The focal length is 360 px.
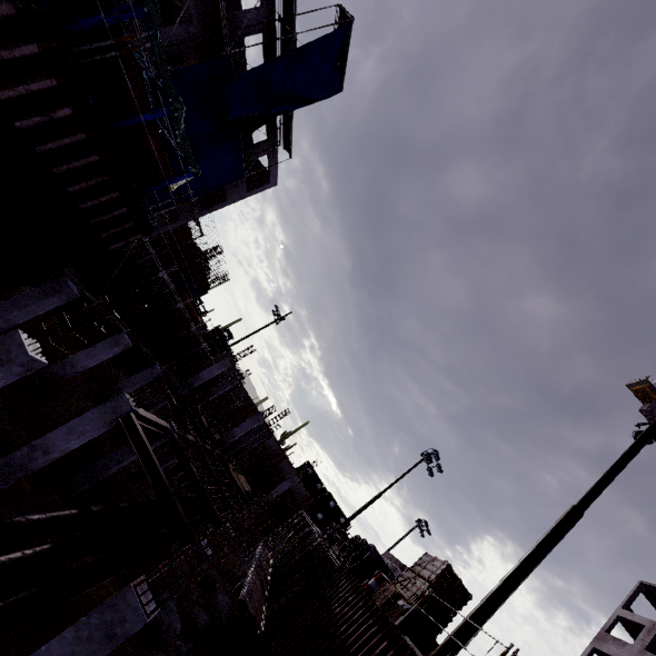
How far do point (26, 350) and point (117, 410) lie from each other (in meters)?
5.02

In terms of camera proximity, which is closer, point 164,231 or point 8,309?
point 8,309

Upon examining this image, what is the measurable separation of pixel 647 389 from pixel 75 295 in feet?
214

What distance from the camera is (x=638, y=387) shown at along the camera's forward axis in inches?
1959

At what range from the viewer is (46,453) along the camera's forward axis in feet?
33.8

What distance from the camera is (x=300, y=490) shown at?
5132 cm

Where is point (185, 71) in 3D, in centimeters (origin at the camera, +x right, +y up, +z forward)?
(-705, 1259, 1780)

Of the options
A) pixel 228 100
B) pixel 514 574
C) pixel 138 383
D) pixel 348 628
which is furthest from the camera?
pixel 138 383

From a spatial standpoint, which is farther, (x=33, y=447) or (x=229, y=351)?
(x=229, y=351)

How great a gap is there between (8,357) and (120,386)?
16.0 metres

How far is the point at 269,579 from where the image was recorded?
2189cm

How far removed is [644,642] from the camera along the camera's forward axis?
30.0 m

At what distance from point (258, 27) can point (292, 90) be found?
3377 millimetres

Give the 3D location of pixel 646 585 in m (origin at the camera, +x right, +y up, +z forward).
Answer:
(31.79, -25.78, 35.01)

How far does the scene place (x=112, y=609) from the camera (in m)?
5.20

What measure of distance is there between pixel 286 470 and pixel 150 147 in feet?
173

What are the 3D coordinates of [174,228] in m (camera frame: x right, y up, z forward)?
(-12.01, 7.69, 27.88)

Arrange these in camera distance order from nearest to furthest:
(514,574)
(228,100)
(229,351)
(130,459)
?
(514,574) < (130,459) < (228,100) < (229,351)

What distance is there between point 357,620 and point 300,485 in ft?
152

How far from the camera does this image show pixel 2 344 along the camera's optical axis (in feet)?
21.5

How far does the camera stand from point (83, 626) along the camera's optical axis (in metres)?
5.08

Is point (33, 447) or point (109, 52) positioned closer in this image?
point (109, 52)

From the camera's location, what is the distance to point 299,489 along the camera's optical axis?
175ft
